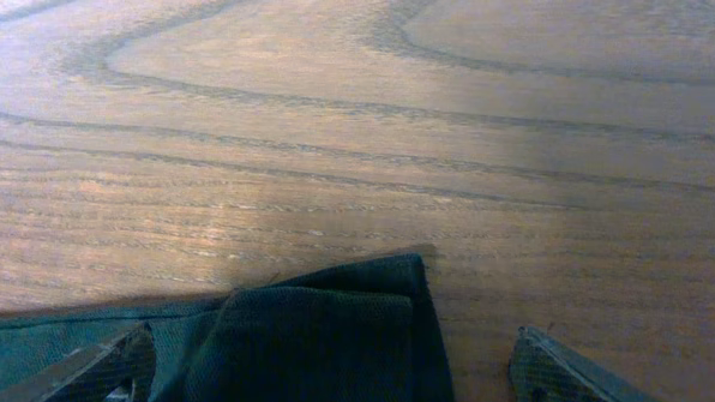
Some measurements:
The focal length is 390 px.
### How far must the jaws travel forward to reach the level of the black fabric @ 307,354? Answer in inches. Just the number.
0.3

